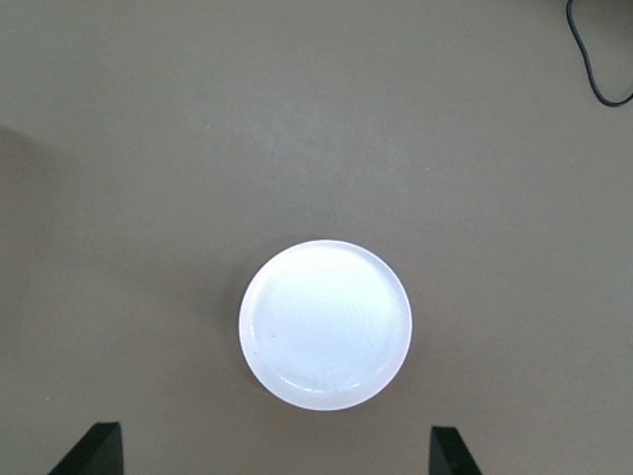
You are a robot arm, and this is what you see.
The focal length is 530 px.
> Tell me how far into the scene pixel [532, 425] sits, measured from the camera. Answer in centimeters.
roughly 58.3 centimetres
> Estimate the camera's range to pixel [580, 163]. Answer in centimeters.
roughly 57.1 centimetres
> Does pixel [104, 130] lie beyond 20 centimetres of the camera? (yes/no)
yes
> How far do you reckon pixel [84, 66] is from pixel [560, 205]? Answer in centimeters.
roughly 53.7 centimetres
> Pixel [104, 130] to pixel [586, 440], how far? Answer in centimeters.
roughly 63.6 centimetres
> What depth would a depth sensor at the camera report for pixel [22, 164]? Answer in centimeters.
roughly 56.4 centimetres
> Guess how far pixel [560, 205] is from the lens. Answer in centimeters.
roughly 57.3 centimetres
